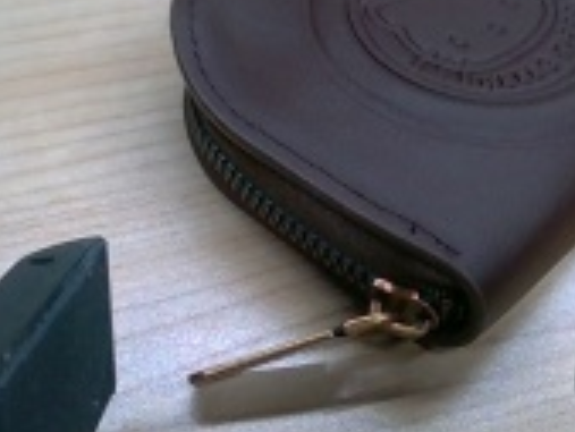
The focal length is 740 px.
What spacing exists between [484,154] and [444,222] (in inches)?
0.63

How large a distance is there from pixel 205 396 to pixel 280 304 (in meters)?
0.022

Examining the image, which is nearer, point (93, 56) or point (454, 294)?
point (454, 294)

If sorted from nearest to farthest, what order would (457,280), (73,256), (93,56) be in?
(73,256), (457,280), (93,56)

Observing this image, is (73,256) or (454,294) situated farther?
(454,294)

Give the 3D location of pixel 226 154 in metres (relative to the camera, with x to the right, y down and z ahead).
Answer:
(-0.011, -0.011, 0.129)

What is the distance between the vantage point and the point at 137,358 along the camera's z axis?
121 mm

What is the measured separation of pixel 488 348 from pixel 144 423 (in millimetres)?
60

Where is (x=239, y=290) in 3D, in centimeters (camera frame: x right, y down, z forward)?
(-0.8, 1.3, 13.1)

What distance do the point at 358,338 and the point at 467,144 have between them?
0.121 ft

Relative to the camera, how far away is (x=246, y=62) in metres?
0.129

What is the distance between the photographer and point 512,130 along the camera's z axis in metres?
0.125

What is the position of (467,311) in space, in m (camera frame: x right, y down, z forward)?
(0.028, 0.015, 0.113)

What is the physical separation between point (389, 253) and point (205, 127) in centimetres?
4.2

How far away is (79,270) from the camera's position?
86mm

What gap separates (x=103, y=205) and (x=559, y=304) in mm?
87

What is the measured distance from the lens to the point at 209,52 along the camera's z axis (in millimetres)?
129

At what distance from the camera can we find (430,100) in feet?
0.417

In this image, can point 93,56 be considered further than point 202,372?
Yes

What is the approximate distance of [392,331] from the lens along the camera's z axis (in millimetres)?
116

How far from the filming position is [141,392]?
0.118 meters

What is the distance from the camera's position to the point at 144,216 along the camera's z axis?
138 mm

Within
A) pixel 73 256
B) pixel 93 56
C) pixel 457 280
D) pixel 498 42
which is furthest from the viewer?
pixel 93 56
